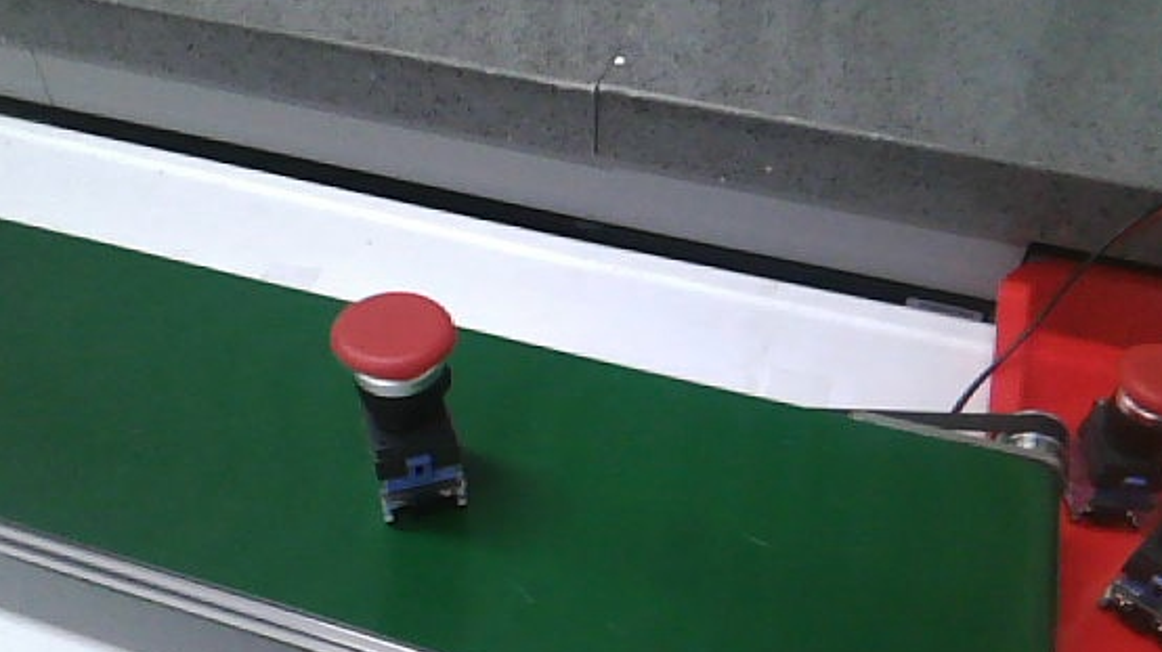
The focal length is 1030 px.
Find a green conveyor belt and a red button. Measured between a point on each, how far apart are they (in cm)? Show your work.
Green conveyor belt: pixel (672, 554), depth ≈ 35.1 cm
Red button: pixel (397, 334), depth ≈ 30.7 cm
Difference in the image plane ≈ 11.1 cm
Depth difference = 35.1 - 30.7 = 4.4 cm
Distance = √(difference in the image plane² + depth difference²) = √(11.1² + 4.4²) = 11.9 cm
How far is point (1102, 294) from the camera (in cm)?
50.1
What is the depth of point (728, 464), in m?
0.377
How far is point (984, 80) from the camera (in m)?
0.510
